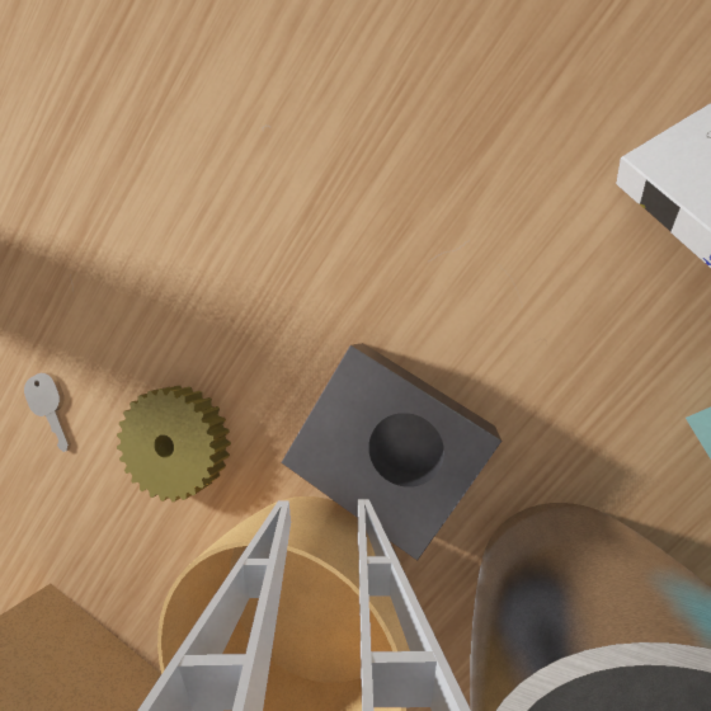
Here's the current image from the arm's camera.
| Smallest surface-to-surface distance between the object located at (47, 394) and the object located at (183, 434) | 45 millimetres |
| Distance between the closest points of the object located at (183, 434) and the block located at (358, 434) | 38 millimetres |
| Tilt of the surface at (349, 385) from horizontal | 0° |
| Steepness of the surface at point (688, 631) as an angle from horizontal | 89° |
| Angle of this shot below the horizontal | 76° |
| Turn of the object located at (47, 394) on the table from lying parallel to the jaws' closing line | 67° |
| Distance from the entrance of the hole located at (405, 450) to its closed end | 15 millimetres |
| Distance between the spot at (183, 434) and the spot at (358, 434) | 90 millimetres |
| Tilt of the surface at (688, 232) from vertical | 0° |
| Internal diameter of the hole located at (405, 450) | 30 millimetres |
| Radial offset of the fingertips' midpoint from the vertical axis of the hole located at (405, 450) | 20 millimetres |
